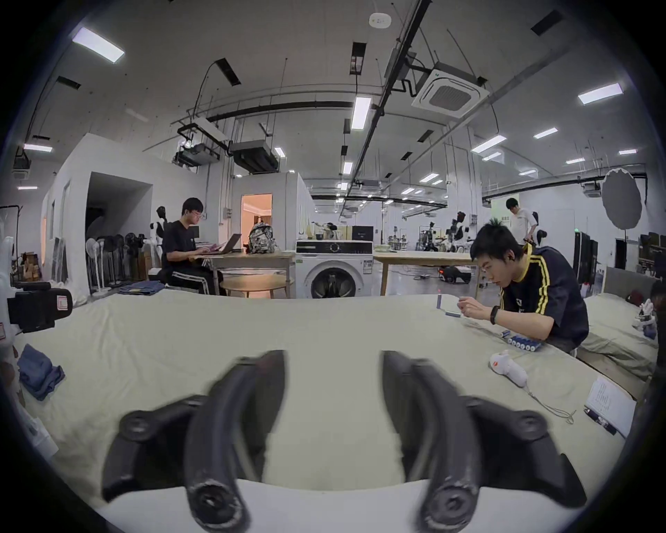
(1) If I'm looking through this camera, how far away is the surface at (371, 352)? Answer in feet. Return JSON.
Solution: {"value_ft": 1.6}
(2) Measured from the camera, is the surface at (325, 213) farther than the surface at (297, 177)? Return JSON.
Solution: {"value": true}
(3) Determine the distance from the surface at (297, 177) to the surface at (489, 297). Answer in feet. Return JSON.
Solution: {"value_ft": 20.5}
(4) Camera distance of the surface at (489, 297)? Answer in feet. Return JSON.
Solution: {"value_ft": 8.8}
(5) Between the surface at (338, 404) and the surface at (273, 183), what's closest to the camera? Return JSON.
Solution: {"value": "surface at (338, 404)"}
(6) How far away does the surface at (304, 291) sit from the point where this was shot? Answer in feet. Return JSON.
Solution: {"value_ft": 5.0}
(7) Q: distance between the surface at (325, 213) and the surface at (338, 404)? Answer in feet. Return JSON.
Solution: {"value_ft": 27.8}
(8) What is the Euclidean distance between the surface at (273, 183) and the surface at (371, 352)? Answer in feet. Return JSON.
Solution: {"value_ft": 21.8}
